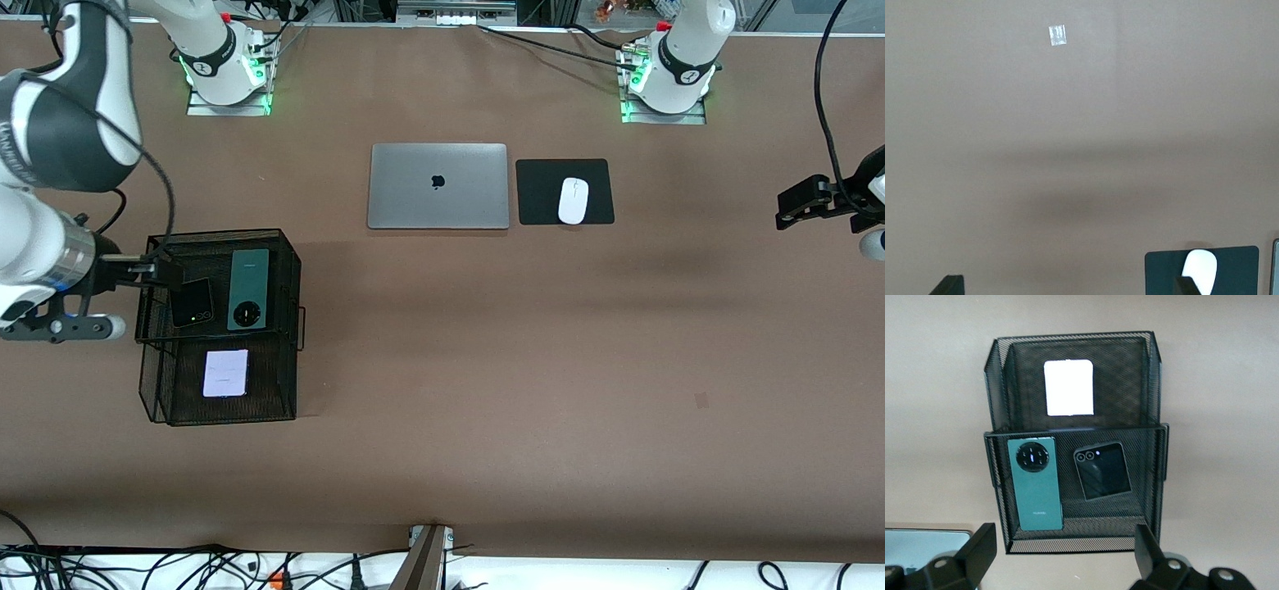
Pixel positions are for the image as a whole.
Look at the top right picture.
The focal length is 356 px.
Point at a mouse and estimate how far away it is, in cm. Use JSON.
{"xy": [1199, 273], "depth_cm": 63.1}
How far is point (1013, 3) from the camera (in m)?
0.550
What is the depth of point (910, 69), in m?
0.571
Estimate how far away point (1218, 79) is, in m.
0.574
